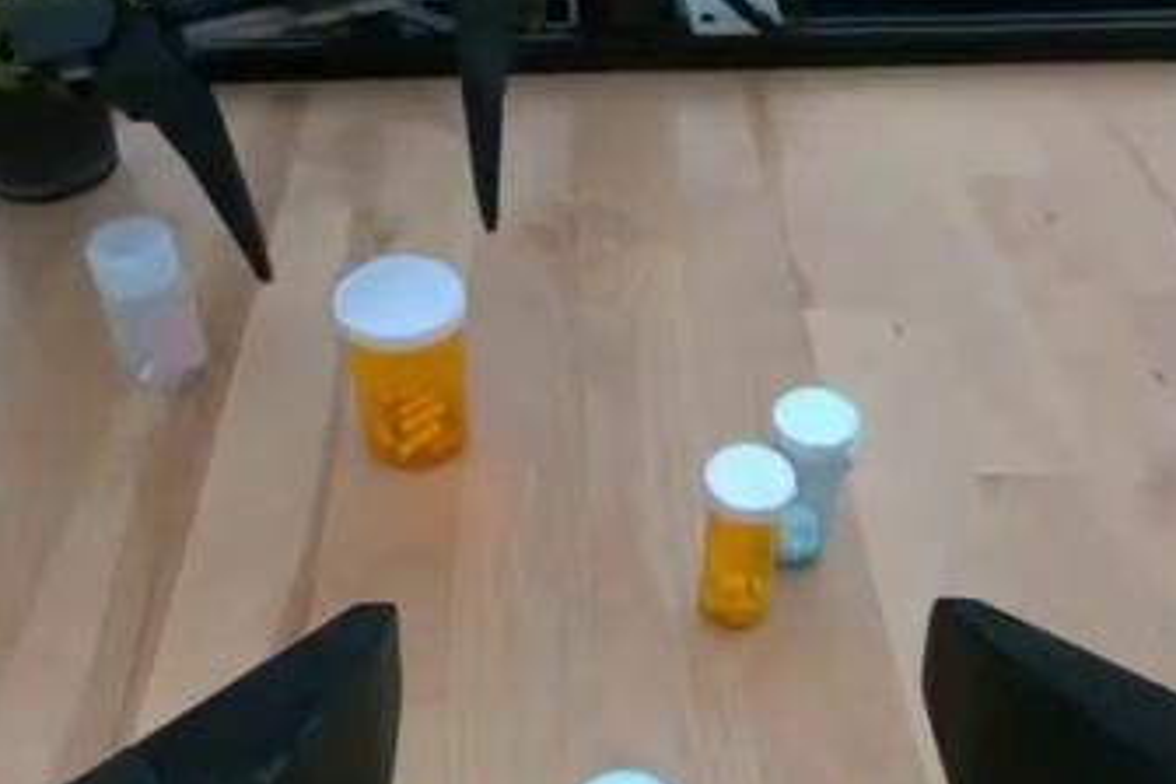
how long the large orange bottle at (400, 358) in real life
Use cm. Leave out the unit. 7.6
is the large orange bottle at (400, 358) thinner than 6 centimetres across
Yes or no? Yes
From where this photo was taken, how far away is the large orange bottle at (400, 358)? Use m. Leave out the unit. 0.378
